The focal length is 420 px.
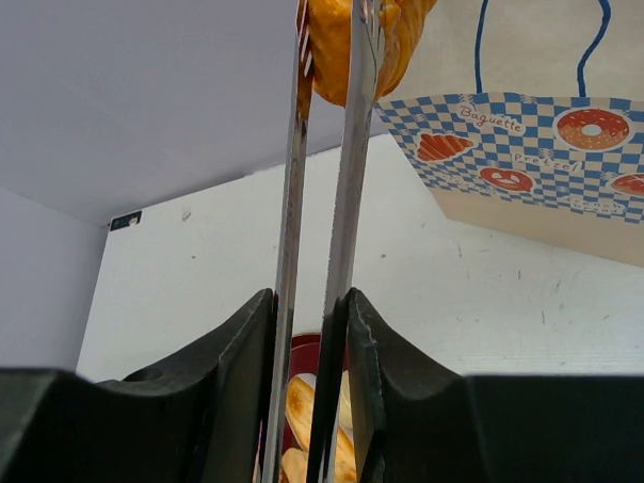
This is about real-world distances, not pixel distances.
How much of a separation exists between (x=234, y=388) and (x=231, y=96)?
0.651 metres

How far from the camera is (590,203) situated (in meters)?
0.386

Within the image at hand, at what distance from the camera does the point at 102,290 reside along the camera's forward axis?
95.0 centimetres

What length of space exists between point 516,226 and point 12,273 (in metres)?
0.966

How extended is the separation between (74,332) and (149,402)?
1082 millimetres

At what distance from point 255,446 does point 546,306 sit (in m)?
0.487

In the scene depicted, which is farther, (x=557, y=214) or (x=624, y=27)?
(x=557, y=214)

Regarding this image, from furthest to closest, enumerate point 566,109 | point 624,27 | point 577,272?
1. point 577,272
2. point 566,109
3. point 624,27

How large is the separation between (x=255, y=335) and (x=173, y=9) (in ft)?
1.824

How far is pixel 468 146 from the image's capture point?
39.3 centimetres

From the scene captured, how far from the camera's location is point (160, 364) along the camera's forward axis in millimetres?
82

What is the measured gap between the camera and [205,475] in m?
0.067

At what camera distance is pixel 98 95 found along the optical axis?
0.665m

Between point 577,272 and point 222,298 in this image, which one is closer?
point 577,272

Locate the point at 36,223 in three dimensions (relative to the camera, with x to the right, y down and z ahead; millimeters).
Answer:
(-641, -40, 939)

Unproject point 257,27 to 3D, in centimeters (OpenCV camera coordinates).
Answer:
(-8.4, -27.9, 55.0)

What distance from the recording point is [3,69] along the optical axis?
620mm

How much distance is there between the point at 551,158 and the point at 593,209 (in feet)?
0.286

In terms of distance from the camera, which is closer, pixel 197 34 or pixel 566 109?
pixel 566 109

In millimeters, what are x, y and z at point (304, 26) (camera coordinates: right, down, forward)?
(-6, -74, 145)

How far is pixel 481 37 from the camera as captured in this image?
294mm

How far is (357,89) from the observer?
0.138 m

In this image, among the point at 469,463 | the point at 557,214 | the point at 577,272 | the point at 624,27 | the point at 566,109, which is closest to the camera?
the point at 469,463
